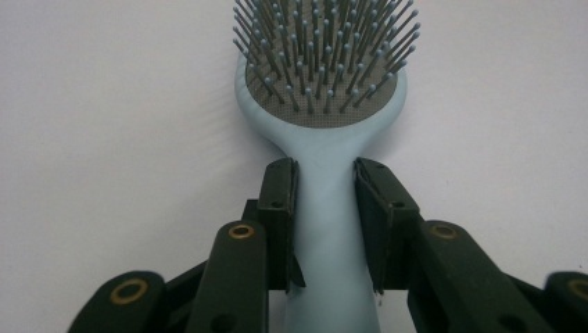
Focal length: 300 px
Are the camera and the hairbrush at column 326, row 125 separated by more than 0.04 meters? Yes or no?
Yes
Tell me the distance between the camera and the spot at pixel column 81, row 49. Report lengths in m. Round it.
0.16 meters
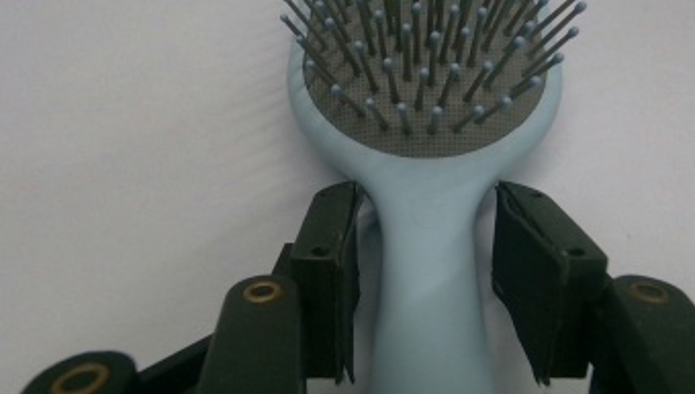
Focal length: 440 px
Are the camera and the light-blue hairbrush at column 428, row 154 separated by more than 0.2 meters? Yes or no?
No
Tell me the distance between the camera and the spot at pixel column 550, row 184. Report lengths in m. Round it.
0.11 meters
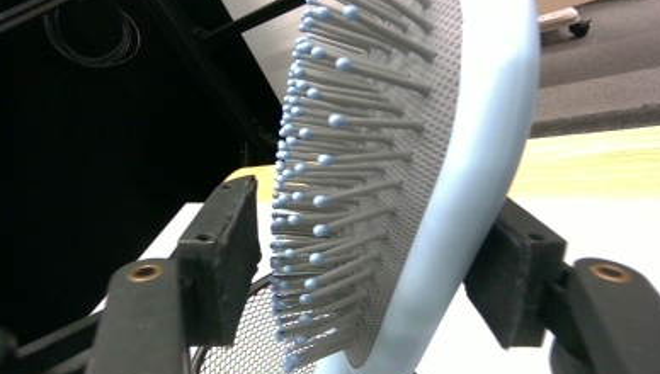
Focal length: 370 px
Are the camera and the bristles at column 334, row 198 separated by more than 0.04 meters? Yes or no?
Yes
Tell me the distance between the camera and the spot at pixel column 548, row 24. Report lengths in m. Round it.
1.48 meters
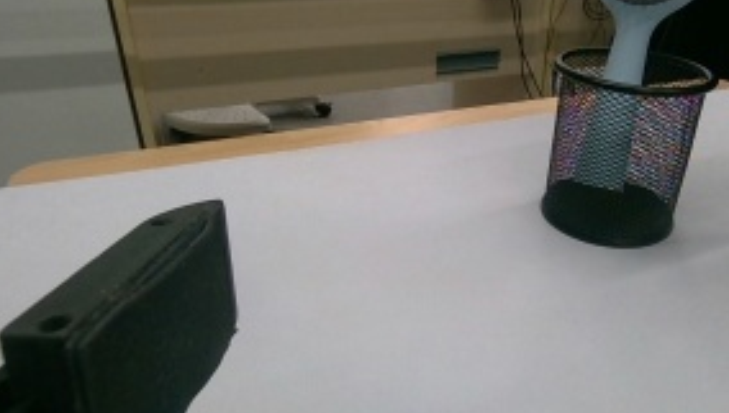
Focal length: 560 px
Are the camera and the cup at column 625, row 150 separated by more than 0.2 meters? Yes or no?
Yes
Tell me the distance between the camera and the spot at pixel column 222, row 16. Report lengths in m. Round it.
1.35 meters
